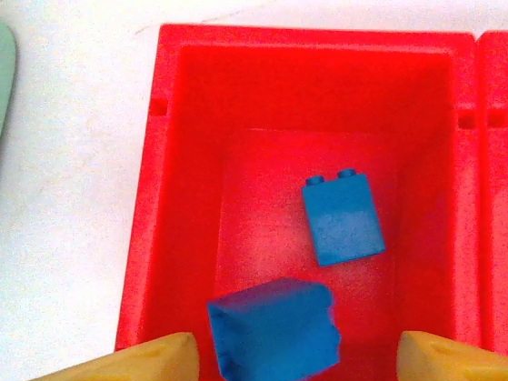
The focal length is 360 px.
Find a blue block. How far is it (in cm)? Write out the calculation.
Location: (342, 215)
Edge pixels: (334, 180), (352, 259)
Apparent size = √((352 - 334)² + (259 - 180)²) = 81 px
Physical size ≈ 3.7 cm
Distance from the camera = focal length × physical size / apparent size = 360 × 3.7 / 81 = 16.4 cm
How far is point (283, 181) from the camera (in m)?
0.201
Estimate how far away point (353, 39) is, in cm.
13.1
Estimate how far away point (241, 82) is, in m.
0.153
